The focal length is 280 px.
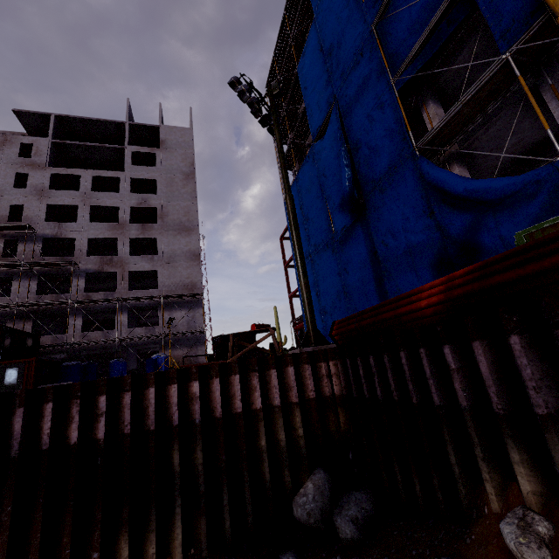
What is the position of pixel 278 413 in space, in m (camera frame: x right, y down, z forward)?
(-0.03, 3.43, 7.16)

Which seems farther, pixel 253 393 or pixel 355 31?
pixel 355 31

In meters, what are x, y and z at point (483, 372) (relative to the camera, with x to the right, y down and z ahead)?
(2.71, 1.24, 3.72)

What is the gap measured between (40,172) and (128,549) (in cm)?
3858

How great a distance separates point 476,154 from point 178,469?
16.2 metres

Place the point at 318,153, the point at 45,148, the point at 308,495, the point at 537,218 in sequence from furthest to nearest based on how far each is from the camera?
the point at 45,148 > the point at 318,153 > the point at 537,218 > the point at 308,495

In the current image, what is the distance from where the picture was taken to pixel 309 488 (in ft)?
20.2

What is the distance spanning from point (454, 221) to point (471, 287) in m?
8.04

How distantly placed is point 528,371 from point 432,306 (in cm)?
159

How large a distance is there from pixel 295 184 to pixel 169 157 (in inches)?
786

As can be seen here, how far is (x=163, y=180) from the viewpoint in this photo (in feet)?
114

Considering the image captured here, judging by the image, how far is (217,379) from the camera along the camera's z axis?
7.02 meters

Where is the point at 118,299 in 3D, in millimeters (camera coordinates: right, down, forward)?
(-15747, 1920, 27312)

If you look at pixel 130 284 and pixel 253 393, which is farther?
pixel 130 284

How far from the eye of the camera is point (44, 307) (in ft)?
88.3

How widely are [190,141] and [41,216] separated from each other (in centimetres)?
1954

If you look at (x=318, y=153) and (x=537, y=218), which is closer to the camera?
(x=537, y=218)

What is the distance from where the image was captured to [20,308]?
2633 cm

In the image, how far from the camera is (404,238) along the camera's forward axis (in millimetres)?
13188

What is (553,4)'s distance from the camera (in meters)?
7.07

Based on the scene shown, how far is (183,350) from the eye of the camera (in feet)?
95.3

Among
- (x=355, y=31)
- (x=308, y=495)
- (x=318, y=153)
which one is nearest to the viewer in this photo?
(x=308, y=495)

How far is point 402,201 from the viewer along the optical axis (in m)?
13.2
